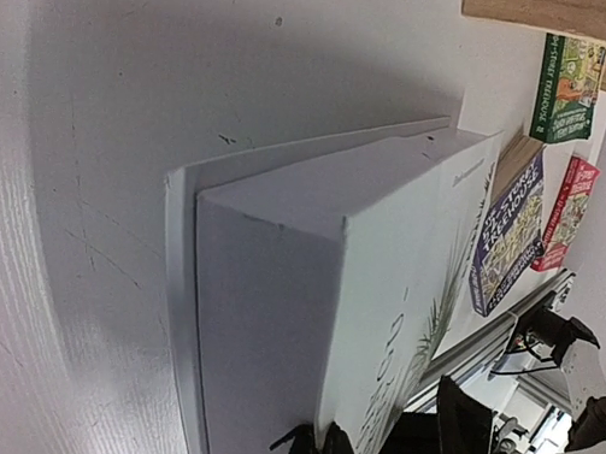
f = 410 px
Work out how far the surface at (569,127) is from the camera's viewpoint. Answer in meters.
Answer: 0.412 meters
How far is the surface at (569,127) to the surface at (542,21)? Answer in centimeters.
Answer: 26.3 centimeters
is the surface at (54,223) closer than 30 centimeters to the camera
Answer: Yes
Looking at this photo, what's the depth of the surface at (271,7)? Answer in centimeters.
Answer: 17.5 centimeters
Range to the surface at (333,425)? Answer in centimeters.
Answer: 9.2 centimeters
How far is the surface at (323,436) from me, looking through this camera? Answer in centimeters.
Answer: 9.0 centimeters
